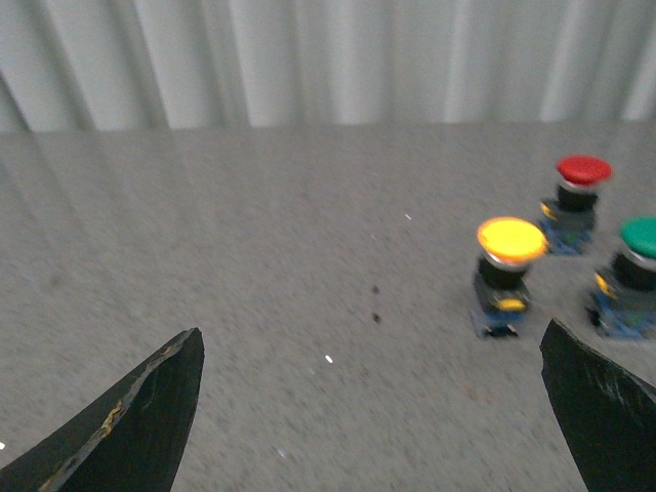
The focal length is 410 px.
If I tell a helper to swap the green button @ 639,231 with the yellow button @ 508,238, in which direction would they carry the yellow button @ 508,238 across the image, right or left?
right
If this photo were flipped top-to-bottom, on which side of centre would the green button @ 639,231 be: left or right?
right
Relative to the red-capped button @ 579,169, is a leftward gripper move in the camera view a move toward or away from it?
away from
